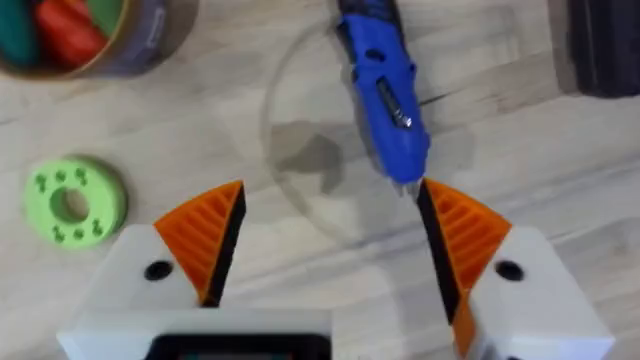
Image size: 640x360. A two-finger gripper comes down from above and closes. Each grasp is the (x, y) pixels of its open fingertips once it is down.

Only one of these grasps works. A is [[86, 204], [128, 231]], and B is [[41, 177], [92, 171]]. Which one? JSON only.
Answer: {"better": "A", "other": "too_narrow"}

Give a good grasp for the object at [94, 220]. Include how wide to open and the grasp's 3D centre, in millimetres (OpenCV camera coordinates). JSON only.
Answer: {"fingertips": [[53, 149], [80, 198]], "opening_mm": 52, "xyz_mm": [-254, 0, 361]}

